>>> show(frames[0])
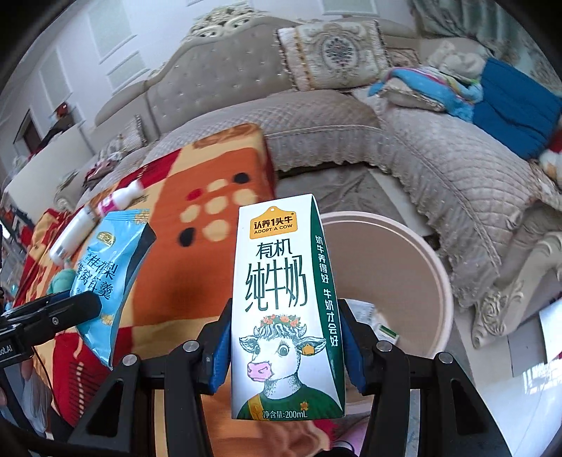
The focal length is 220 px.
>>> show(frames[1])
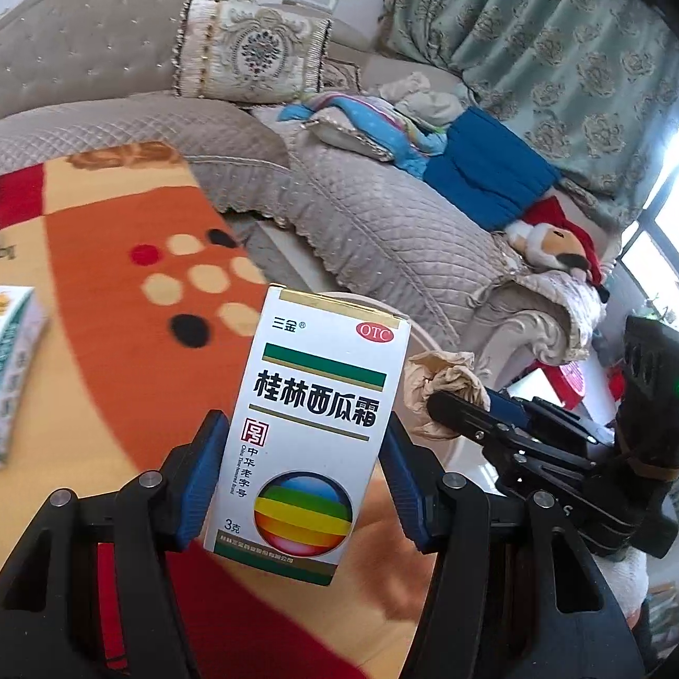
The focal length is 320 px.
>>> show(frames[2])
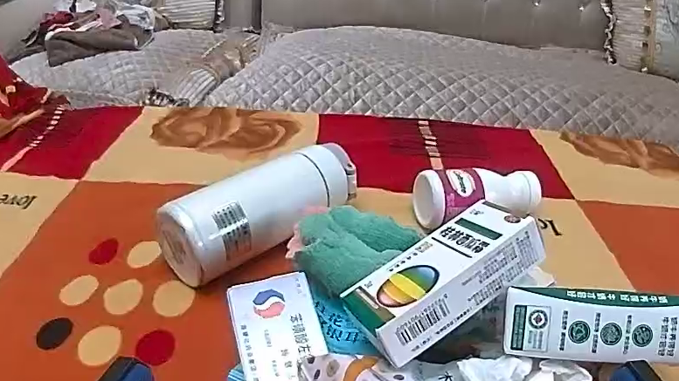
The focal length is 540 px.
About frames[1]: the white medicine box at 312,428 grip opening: 0.05 m
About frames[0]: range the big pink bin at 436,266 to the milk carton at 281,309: 0.22 m
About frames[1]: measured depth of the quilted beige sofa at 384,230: 0.78 m
